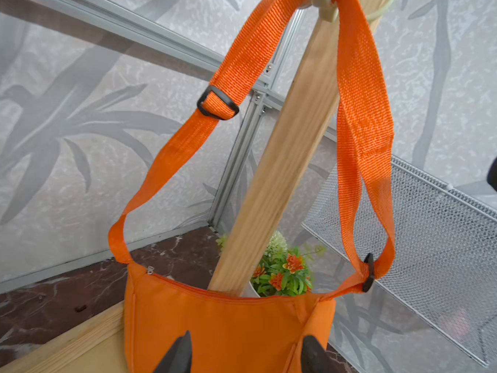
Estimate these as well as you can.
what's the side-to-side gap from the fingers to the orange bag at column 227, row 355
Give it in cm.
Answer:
2.0 to the left
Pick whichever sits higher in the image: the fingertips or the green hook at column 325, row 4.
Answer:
The green hook at column 325, row 4
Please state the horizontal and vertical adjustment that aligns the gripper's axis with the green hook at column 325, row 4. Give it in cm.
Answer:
5.1 to the right and 12.6 up
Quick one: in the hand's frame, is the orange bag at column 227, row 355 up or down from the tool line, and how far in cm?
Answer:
17.0 down
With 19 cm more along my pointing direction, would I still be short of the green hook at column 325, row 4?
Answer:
No
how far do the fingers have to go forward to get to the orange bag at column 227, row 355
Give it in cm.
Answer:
11.2
